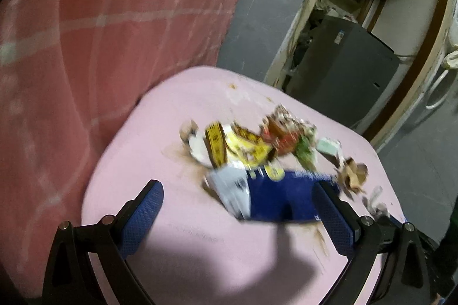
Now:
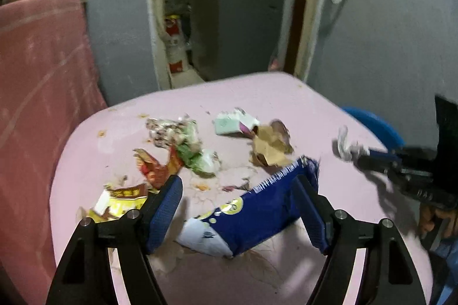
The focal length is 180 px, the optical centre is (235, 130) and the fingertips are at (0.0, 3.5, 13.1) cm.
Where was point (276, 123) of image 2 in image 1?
[361, 165]
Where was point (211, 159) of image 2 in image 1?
[318, 159]
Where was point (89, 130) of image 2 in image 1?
[216, 76]
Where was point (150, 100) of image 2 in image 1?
[275, 93]
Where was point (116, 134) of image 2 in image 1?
[245, 95]
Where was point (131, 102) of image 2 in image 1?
[260, 83]
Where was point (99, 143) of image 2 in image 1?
[228, 91]
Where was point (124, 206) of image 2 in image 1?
[241, 144]
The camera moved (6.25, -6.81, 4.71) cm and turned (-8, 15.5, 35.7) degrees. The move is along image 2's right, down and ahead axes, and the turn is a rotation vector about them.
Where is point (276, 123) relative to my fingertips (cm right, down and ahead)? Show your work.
In image 1: (361, 165)
Lens distortion: too large to triangulate
Depth ≈ 19.2 cm
Right of the camera = (x − centre x) × depth / focal length = (276 − 235) × 19.2 / 180 = 4.4 cm
Down from the camera = (y − centre y) × depth / focal length = (123 − 130) × 19.2 / 180 = -0.7 cm
From the fingertips = (right, down, depth) − fingertips = (4.4, -0.7, 19.2) − (0.0, 3.5, 13.1) = (4.4, -4.2, 6.1) cm
Would closing now pinch that exact spot? no
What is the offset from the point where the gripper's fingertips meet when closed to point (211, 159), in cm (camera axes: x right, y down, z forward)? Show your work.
In image 1: (318, 159)
Lens distortion: small
Corrected for the turn = (318, 159) rotated by (8, -15.5, -35.7) degrees = (261, 98)
Shift in y = 98 − 159 = -61 px
Pixels from centre = 98 − 130 = -32 px
Depth = (focal length × move down − pixels from centre × move ahead) / shift = (180 × (-6.81) − (-32) × 4.71) / (-61) = (-1225.8 − (-150.72)) / (-61) = -1075.08 / (-61) = 17.6 cm
Right of the camera = (x − centre x) × depth / focal length = (211 − 235) × 17.6 / 180 = -2.3 cm
Down from the camera = (y − centre y) × depth / focal length = (159 − 130) × 17.6 / 180 = 2.8 cm
From the fingertips = (right, down, depth) − fingertips = (-2.3, 2.8, 17.6) − (0.0, 3.5, 13.1) = (-2.3, -0.7, 4.5) cm
Would closing now pinch that exact spot? no
